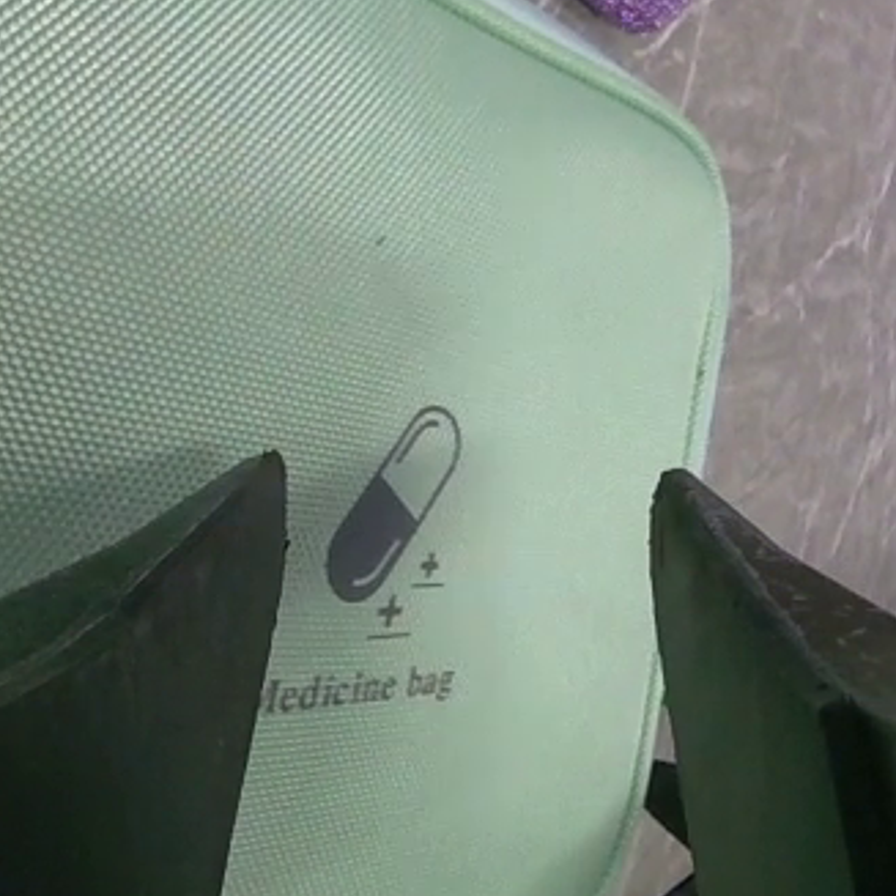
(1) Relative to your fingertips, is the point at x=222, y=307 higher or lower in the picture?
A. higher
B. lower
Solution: A.
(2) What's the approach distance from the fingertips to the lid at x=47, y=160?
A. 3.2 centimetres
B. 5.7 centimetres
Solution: A.
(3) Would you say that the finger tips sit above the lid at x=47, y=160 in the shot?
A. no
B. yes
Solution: A.
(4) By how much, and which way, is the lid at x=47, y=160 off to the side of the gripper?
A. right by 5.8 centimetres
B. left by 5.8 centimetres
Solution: B.
